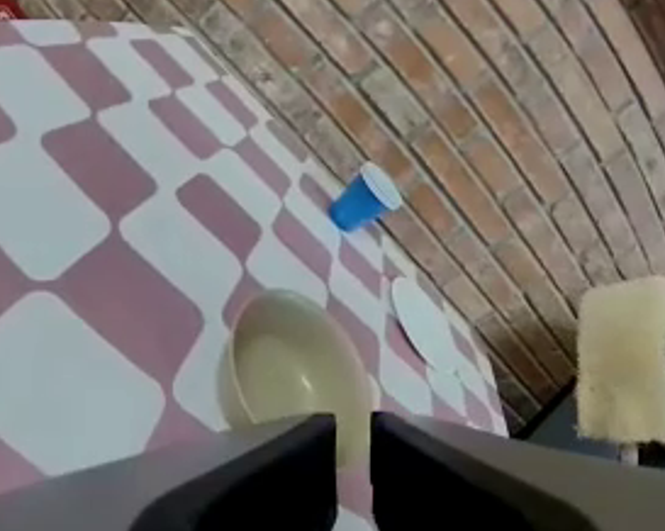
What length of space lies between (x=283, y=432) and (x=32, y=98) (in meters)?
0.30

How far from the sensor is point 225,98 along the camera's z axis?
1.541 feet

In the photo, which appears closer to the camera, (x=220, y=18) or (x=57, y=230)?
(x=57, y=230)

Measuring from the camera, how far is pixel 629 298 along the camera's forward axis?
6.90 inches

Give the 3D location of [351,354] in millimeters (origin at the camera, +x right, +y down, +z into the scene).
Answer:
(14, 65, 265)

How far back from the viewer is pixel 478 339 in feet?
2.36

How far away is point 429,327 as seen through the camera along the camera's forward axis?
0.54 meters

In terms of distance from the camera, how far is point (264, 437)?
0.296ft

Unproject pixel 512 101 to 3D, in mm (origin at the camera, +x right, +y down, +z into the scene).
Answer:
(280, -255, 502)

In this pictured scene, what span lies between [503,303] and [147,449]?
2.198ft

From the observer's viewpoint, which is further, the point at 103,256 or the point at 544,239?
the point at 544,239

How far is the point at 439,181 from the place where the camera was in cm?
58.4

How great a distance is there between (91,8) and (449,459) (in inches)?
31.72

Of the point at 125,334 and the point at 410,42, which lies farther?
the point at 410,42

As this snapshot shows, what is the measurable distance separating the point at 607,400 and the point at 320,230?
1.188 ft

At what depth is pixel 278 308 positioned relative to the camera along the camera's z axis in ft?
0.82

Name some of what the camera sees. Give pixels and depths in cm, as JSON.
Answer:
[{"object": "bowl", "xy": [295, 356], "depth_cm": 26.1}, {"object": "sponge", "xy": [629, 356], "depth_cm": 16.2}]

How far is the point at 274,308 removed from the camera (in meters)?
0.25
